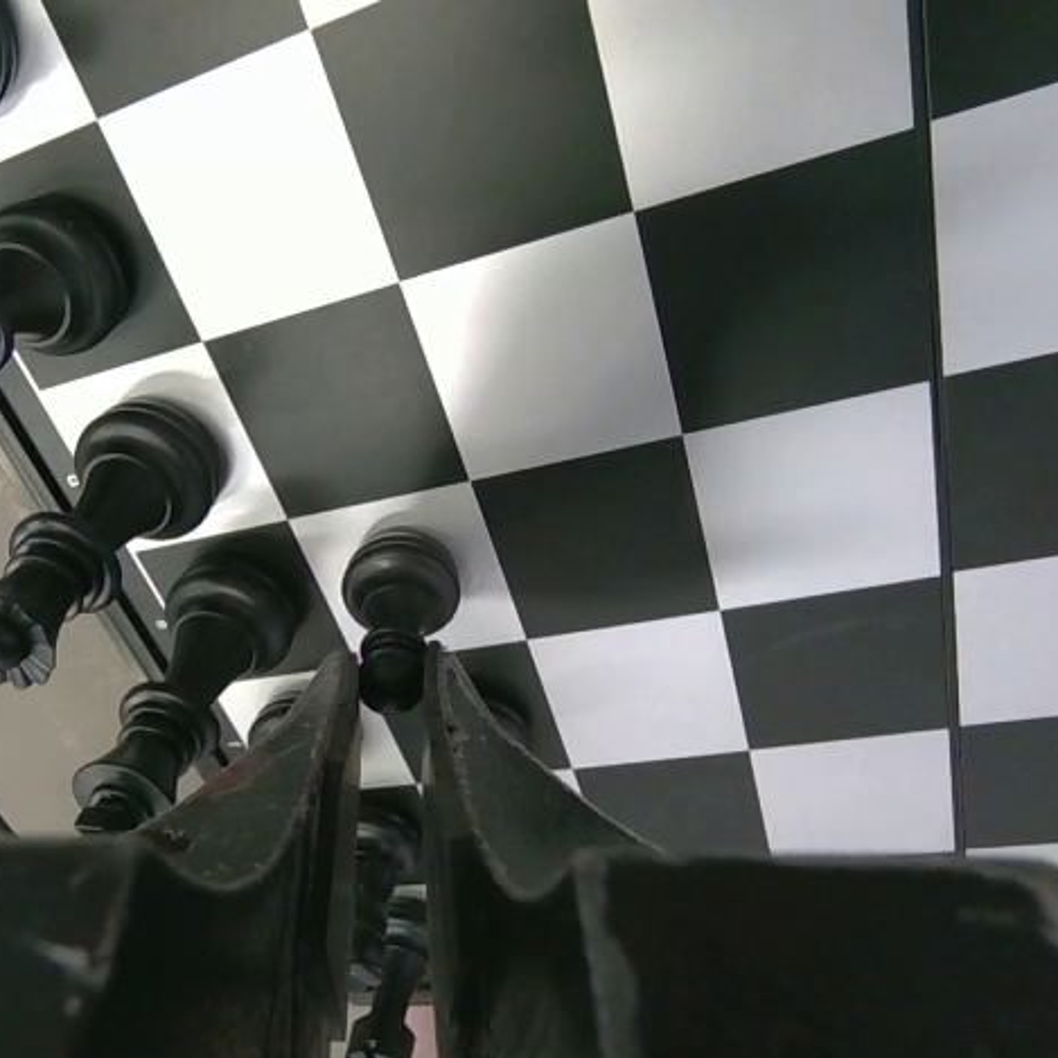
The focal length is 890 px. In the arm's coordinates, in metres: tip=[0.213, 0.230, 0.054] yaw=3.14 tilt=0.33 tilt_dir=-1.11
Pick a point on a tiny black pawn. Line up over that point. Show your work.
Tiny black pawn: at (400, 585)
Where the gripper would land: (395, 668)
Error right in the image ≈ -0.001 m
Error up in the image ≈ 0.008 m
Image right, in the arm's axes = (cos(yaw), sin(yaw)) = (cos(3.14), sin(3.14)) = (-1.000, 0.002)
Image up, in the arm's axes = (-sin(yaw), cos(yaw)) = (-0.002, -1.000)
Move = error right · image right + error up · image up = -0.001 · (-1.000, 0.002) + 0.008 · (-0.002, -1.000) = (0.001, -0.008) m
New position = tip + move = (0.213, 0.230) + (0.001, -0.008) = (0.214, 0.222) m
Distance to move = √(0.001² + (-0.008)²) = 0.008 m
Lined up before moving (within 0.02 m)? 0.008 < 0.02, so yes
